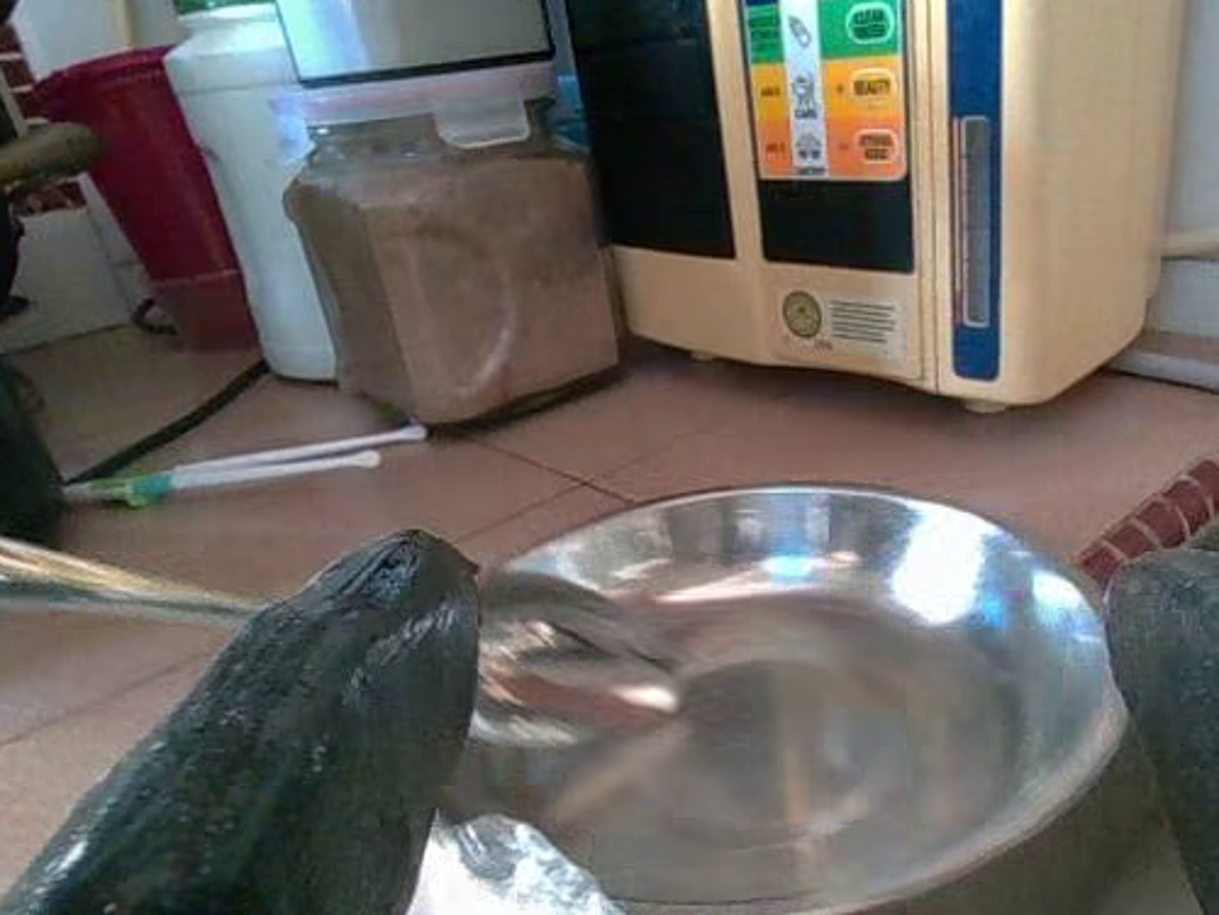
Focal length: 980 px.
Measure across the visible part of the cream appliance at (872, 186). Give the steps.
Physical size ≈ 23.4 cm
Edges: (603, 186), (1166, 186)
Apparent size = 1166 - 603 = 563 px
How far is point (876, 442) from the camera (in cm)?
37.9
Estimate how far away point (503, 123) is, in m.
0.39
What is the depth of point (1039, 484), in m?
0.34
